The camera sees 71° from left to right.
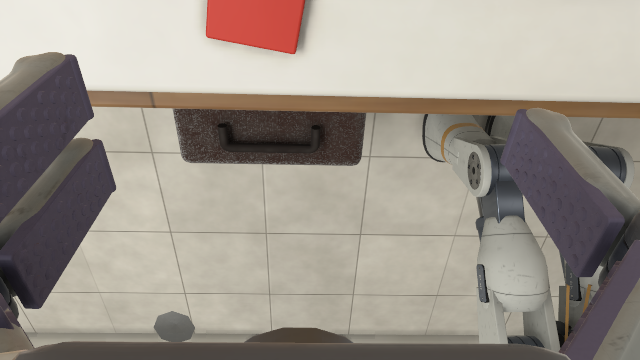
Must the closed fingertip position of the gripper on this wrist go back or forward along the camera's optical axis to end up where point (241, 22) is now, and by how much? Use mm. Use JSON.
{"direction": "forward", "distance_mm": 129}

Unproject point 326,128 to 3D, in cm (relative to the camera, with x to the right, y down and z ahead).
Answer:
(1.3, -10.2, 88.0)

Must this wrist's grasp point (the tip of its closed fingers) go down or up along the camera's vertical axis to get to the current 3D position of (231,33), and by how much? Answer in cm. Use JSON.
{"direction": "up", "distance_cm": 7.3}

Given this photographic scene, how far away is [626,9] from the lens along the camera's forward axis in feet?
0.879

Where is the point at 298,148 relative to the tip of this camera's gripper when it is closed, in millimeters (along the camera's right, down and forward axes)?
(-38, -48, 749)

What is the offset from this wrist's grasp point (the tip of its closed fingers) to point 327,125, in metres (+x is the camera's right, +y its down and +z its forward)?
(0.019, -0.093, 0.744)

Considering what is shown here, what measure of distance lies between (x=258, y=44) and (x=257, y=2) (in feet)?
0.080

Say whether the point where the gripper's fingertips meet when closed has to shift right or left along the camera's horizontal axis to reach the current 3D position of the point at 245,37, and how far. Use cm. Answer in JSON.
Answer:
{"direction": "left", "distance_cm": 4.1}

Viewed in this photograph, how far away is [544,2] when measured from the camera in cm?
26.5

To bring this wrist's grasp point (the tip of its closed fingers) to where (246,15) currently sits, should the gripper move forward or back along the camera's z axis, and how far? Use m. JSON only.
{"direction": "forward", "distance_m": 0.127}

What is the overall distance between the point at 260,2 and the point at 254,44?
25 mm

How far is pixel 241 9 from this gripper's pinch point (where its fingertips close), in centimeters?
15.6

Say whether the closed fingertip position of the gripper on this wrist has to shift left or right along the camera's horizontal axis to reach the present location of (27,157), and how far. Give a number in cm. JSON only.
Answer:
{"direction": "left", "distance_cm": 6.1}

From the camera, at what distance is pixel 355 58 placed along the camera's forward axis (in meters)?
0.284

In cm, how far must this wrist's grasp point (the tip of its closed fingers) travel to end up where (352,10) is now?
16.1

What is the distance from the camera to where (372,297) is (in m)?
1.608

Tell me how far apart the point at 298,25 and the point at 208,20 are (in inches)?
2.07

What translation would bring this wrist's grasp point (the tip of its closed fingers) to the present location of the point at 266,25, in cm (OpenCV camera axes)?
(-2.7, -7.6, 13.1)

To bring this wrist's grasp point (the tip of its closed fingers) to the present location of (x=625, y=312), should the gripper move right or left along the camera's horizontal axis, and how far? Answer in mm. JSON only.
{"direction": "right", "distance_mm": 53}

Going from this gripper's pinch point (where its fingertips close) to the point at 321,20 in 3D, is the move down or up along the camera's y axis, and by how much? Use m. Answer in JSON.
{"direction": "up", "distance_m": 0.082}
